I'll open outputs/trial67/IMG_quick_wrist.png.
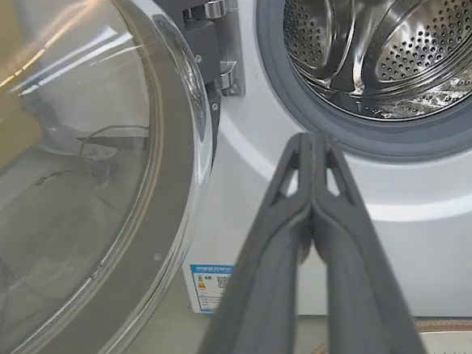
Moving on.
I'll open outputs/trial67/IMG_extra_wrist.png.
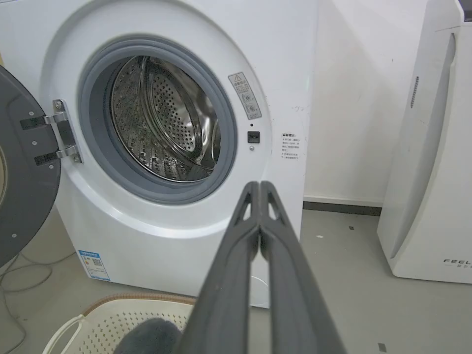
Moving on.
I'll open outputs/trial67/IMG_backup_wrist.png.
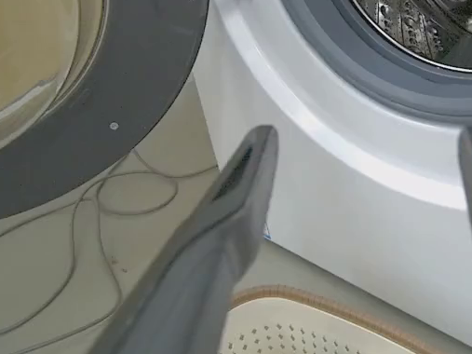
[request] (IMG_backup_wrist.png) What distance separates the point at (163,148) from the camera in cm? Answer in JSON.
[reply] {"result_cm": 103.5}
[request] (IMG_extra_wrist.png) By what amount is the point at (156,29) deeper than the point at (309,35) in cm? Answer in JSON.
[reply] {"result_cm": 6.8}
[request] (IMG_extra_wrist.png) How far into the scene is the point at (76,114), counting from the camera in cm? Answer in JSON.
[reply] {"result_cm": 51.9}
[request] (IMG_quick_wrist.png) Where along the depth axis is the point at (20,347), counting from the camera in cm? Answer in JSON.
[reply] {"result_cm": 33.0}
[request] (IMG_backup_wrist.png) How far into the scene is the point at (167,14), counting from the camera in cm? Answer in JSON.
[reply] {"result_cm": 44.5}
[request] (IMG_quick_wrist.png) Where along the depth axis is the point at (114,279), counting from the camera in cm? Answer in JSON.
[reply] {"result_cm": 35.3}
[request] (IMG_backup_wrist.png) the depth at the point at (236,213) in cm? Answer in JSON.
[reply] {"result_cm": 8.9}
